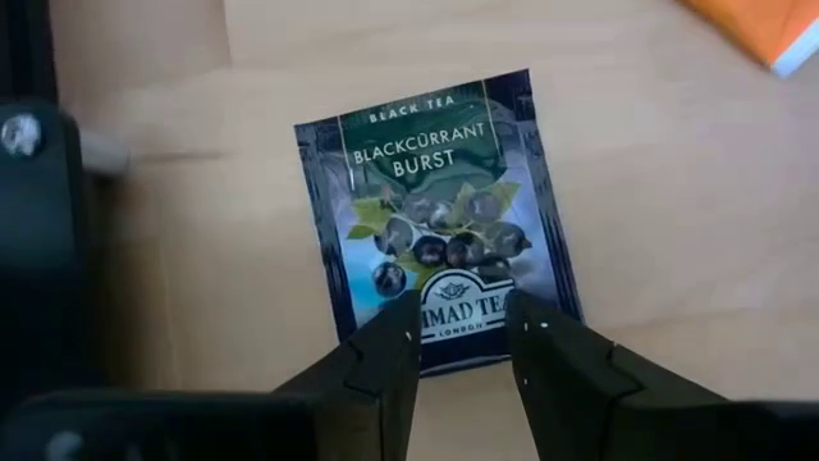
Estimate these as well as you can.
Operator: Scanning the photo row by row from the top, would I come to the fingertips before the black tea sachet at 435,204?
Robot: No
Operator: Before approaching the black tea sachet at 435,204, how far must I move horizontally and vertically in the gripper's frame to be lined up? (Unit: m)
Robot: left by 0.004 / up by 0.025
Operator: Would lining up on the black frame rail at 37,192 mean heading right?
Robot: No
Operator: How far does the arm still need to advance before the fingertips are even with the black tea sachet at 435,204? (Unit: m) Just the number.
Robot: 0.010
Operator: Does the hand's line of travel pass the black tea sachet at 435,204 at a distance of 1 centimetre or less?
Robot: No
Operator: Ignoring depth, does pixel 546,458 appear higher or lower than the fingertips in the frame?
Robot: Lower
